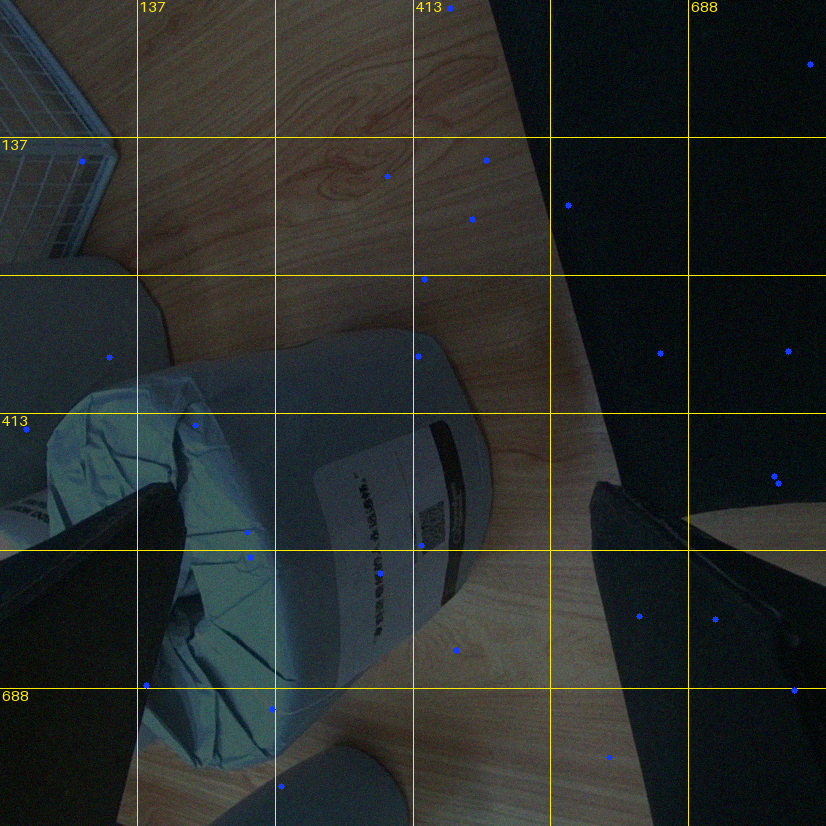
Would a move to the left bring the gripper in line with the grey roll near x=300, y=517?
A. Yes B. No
A.

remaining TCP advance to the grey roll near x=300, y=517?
17mm.

